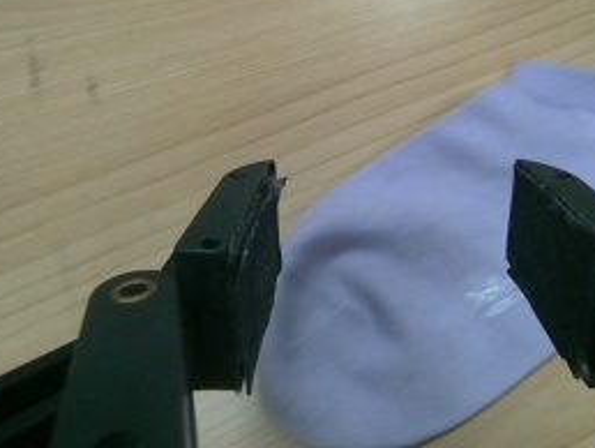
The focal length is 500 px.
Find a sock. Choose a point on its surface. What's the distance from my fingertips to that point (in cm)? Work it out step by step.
Where the fingertips would meet: pixel (386, 204), depth ≈ 11.4 cm
Sock: pixel (407, 338), depth ≈ 14.5 cm
Ahead = object depth − fingertip depth = 14.5 − 11.4 = 3.1 cm
Right of the fingertips ≈ 0.9 cm
Down from the fingertips ≈ 4.1 cm
Distance = √(ahead² + right² + down²) = √(3.1² + 0.9² + 4.1²) = 5.2 cm
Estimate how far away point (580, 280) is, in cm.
7.6
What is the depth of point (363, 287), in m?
0.151
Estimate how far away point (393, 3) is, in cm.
22.6
